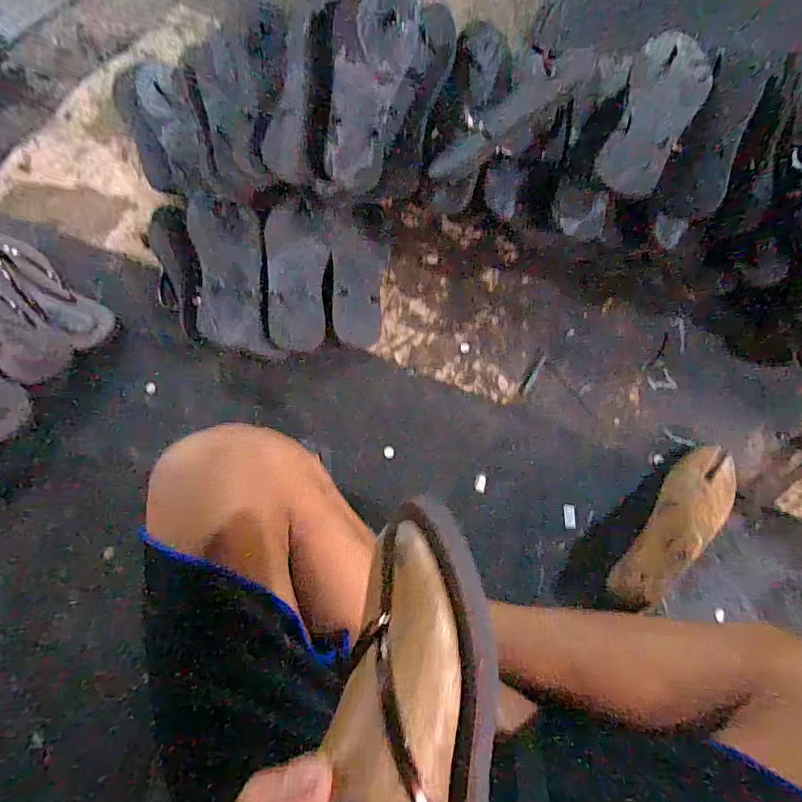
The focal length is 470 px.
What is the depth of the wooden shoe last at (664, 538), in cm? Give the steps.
Endpoints: (724, 448), (629, 610)
Physical size: about 22.1 cm
Size in the image = sqrt((724 - 629)^2 + (610 - 448)^2) = 188 px
Distance from the camera = focal length * physical size / size in the image = 470 * 22.1 / 188 = 55.2 cm
